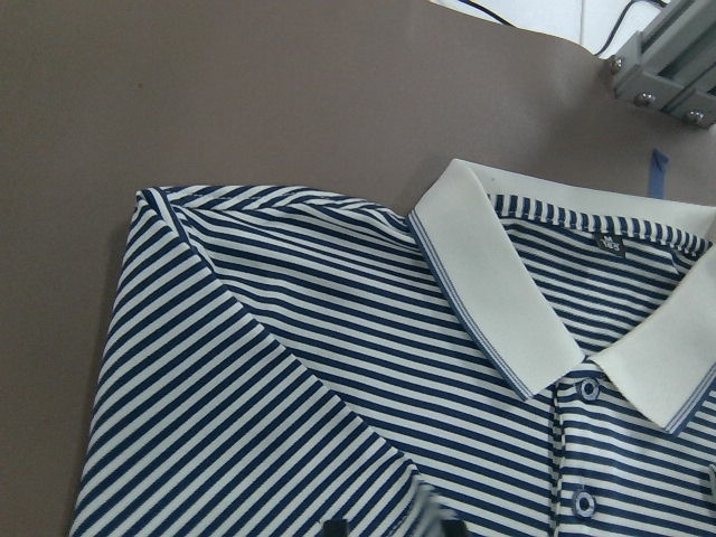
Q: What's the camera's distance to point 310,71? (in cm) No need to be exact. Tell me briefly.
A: About 27 centimetres.
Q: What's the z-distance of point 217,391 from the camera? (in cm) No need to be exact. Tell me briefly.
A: Close to 21 centimetres.
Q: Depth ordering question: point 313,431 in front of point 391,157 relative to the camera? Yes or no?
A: yes
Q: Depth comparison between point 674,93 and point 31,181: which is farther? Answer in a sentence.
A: Point 674,93 is deeper.
